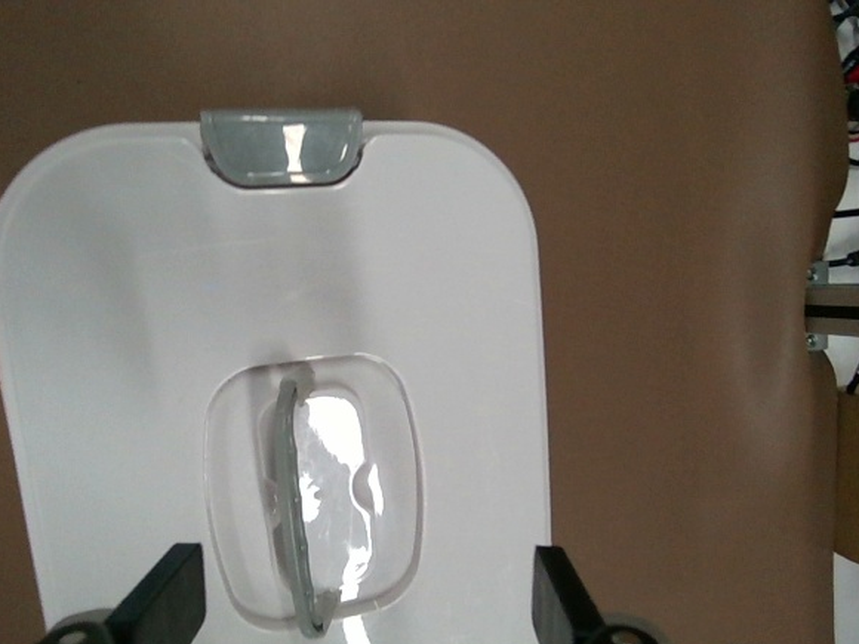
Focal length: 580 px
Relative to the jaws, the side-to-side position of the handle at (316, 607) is 3.1 cm to the left.
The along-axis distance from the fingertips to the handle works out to 9.4 cm.
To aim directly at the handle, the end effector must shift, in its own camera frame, down.
